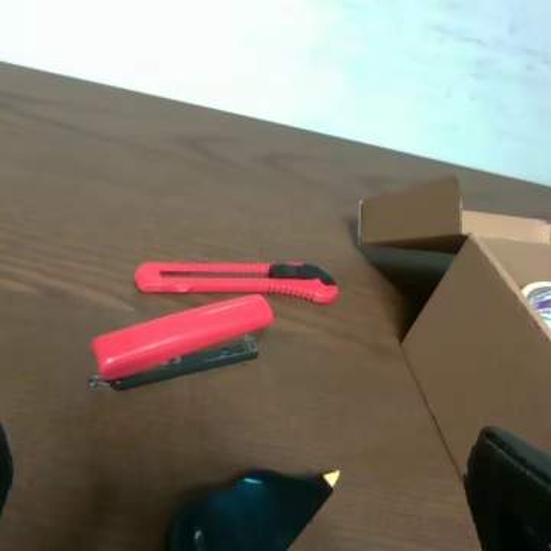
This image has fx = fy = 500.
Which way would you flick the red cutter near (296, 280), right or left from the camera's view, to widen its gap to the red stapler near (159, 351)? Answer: right
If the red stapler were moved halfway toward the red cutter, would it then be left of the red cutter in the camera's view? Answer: yes
